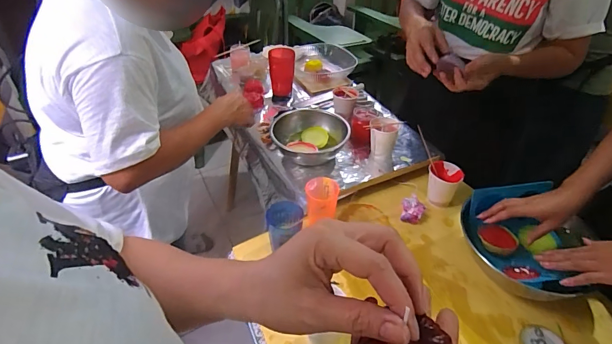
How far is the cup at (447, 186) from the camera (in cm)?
84.7
